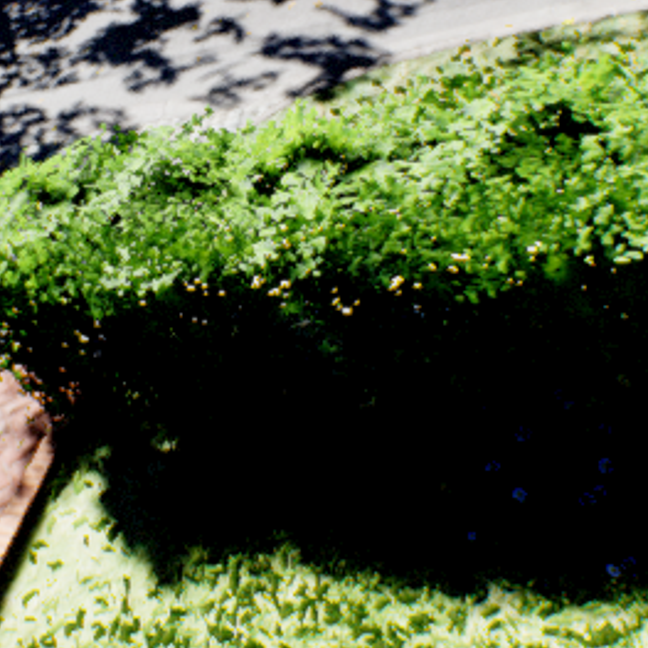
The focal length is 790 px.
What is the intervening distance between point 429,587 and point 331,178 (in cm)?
215

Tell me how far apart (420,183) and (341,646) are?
7.65 feet

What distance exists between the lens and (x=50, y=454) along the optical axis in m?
5.70

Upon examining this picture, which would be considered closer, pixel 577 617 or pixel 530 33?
pixel 577 617

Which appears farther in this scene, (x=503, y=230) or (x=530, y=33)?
(x=530, y=33)

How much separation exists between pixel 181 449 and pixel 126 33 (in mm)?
6741

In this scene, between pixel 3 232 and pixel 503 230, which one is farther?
pixel 3 232

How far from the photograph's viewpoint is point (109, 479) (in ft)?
18.1

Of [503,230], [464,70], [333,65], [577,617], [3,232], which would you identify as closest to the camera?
[503,230]

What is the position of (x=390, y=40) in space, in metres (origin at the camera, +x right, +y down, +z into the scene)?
(0.68, -2.93, 7.90)

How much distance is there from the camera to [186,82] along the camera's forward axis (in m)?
8.63

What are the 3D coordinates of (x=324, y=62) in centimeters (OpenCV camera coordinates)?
(0, -276, 800)

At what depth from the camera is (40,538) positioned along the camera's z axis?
17.6 ft

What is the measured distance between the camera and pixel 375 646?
4.24 m

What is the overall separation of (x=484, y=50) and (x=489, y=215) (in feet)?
13.2

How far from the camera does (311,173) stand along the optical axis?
4.30m

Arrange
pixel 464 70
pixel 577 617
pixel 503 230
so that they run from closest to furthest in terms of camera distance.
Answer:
pixel 503 230, pixel 577 617, pixel 464 70

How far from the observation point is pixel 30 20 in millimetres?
11408

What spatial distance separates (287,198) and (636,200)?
1.71 metres

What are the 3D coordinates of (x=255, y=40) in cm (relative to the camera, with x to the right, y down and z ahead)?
(-79, -332, 874)

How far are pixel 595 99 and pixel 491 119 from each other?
19.9 inches

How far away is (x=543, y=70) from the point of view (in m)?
4.11

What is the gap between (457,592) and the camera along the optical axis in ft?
14.3
